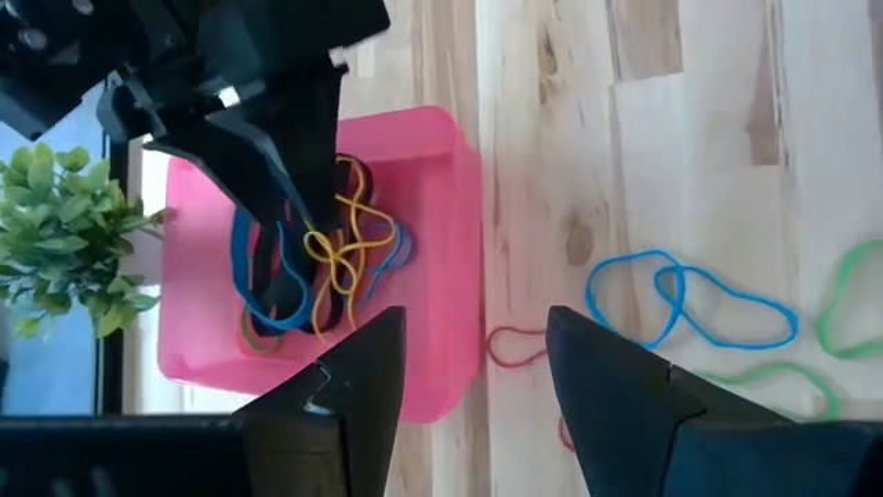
To push the potted plant at (x=72, y=221) away from the gripper, which side of it should your hand go on, right or left, as seen from the camera? Answer in JSON. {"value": "right"}
Which vertical edge of the picture, left or right, is furthest from the potted plant at (x=72, y=221)? Answer in JSON. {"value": "right"}
